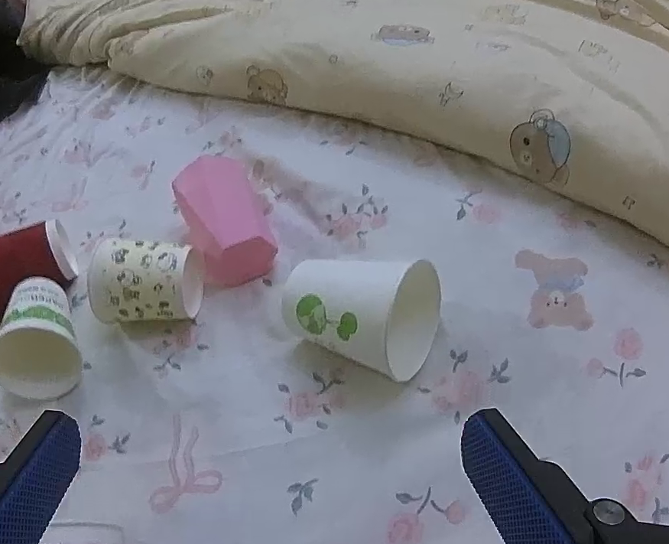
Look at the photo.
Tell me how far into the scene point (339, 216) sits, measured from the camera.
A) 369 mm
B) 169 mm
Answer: A) 369 mm
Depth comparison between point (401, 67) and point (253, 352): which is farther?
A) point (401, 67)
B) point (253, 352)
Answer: A) point (401, 67)
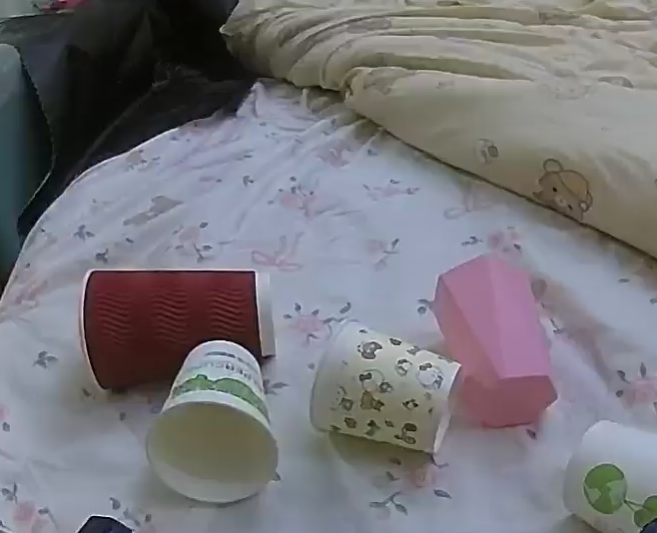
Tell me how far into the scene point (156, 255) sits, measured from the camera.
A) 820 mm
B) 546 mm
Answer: B) 546 mm
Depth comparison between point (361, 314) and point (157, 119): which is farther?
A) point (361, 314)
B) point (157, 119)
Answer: B) point (157, 119)
